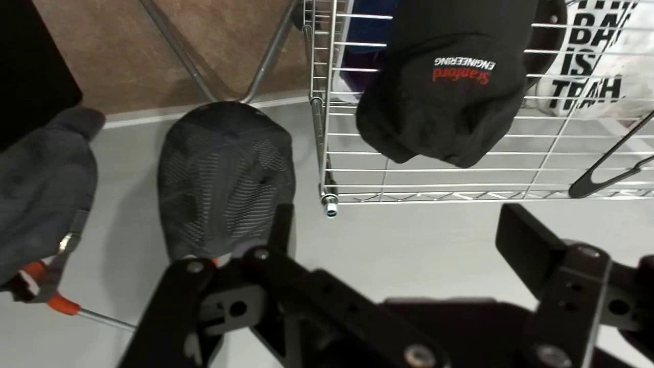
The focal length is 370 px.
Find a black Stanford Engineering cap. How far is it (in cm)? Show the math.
Position in the image: (449, 102)
Edge pixels: (379, 71), (526, 88)
Size in the image = √((526 - 379)² + (88 - 71)²) = 148 px
Physical size ≈ 17.6 cm
Distance = focal length · physical size / size in the image = 370 · 17.6 / 148 = 44.0 cm
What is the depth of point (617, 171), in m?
0.627
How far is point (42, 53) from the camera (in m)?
1.242
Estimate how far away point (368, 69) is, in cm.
61.6
